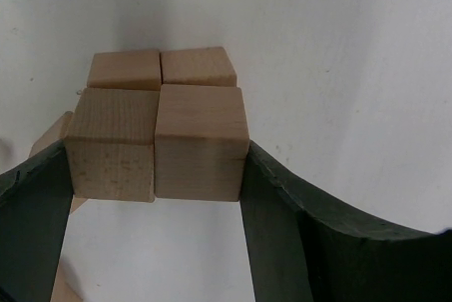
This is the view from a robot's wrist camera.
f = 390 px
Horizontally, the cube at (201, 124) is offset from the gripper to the right.
